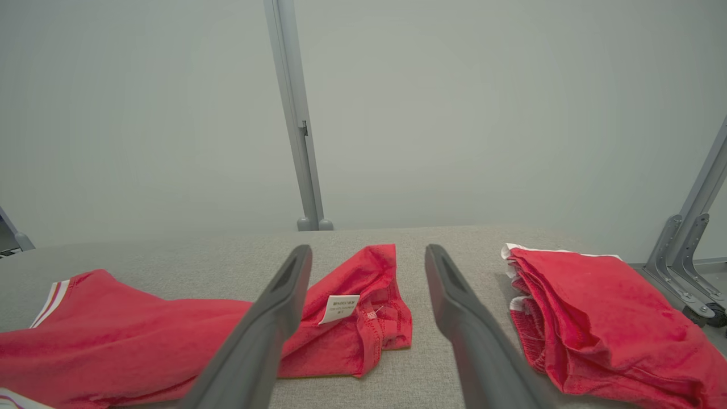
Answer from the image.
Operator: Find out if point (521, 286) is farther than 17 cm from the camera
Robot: Yes
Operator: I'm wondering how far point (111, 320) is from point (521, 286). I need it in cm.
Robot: About 39.9 cm apart.
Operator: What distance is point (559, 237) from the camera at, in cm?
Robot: Somewhere near 43.9 cm.
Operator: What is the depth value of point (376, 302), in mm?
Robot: Somewhere near 253 mm.
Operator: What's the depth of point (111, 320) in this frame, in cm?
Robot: 26.0 cm or so.
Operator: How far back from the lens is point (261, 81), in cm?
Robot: The depth is 64.8 cm.
